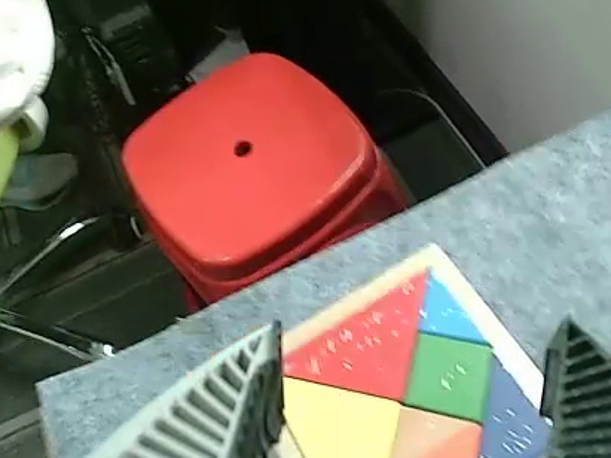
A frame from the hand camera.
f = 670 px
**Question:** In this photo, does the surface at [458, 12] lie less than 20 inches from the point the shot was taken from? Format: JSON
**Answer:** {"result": false}

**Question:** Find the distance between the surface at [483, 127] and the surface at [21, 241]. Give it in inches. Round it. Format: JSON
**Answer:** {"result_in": 34}

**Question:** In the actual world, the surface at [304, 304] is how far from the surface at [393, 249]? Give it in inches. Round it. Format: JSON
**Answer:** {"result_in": 2}

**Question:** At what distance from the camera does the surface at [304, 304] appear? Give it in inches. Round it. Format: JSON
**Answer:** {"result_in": 11}

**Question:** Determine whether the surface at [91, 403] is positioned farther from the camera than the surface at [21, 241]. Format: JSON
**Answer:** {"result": false}

